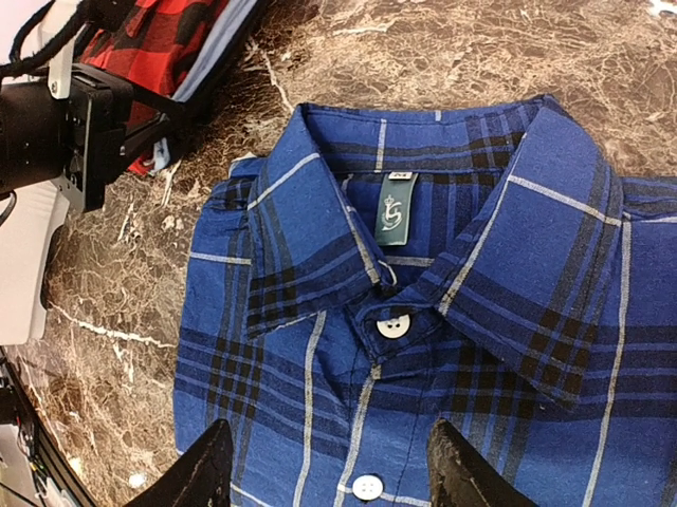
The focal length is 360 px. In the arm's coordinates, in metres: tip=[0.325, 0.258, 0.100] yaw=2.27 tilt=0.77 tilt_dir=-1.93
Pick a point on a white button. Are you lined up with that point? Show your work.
White button: pixel (367, 486)
Spot straight below the gripper: (376, 408)
Error right in the picture ≈ -0.005 m
Error up in the picture ≈ -0.037 m
Picture right, in the arm's axes = (cos(yaw), sin(yaw)) = (cos(2.27), sin(2.27)) = (-0.644, 0.765)
Picture up, in the arm's axes = (-sin(yaw), cos(yaw)) = (-0.765, -0.644)
Move = error right × picture right + error up × picture up = -0.005 × (-0.644, 0.765) + (-0.037) × (-0.765, -0.644) = (0.032, 0.020) m
Goal = tip + move = (0.325, 0.258) + (0.032, 0.020) = (0.357, 0.278) m
Length of the move = √(0.032² + 0.020²) = 0.038 m
Lined up (within 0.02 m)? 0.038 ≥ 0.02, so no
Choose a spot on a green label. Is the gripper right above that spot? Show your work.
Green label: pixel (398, 184)
Spot straight below the gripper: (376, 408)
Error right in the picture ≈ 0.008 m
Error up in the picture ≈ 0.093 m
Picture right, in the arm's axes = (cos(yaw), sin(yaw)) = (cos(2.27), sin(2.27)) = (-0.644, 0.765)
Picture up, in the arm's axes = (-sin(yaw), cos(yaw)) = (-0.765, -0.644)
Move = error right × picture right + error up × picture up = 0.008 × (-0.644, 0.765) + 0.093 × (-0.765, -0.644) = (-0.076, -0.054) m
Goal = tip + move = (0.325, 0.258) + (-0.076, -0.054) = (0.249, 0.204) m
Length of the move = √((-0.076)² + (-0.054)²) = 0.093 m
Lined up (within 0.02 m)? 0.093 ≥ 0.02, so no
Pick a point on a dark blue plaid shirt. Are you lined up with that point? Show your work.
Dark blue plaid shirt: pixel (532, 277)
Spot straight below the gripper: (376, 408)
Error right in the picture ≈ 0.060 m
Error up in the picture ≈ 0.048 m
Picture right, in the arm's axes = (cos(yaw), sin(yaw)) = (cos(2.27), sin(2.27)) = (-0.644, 0.765)
Picture up, in the arm's axes = (-sin(yaw), cos(yaw)) = (-0.765, -0.644)
Move = error right × picture right + error up × picture up = 0.060 × (-0.644, 0.765) + 0.048 × (-0.765, -0.644) = (-0.075, 0.015) m
Goal = tip + move = (0.325, 0.258) + (-0.075, 0.015) = (0.250, 0.273) m
Length of the move = √((-0.075)² + 0.015²) = 0.076 m
Lined up (within 0.02 m)? 0.076 ≥ 0.02, so no
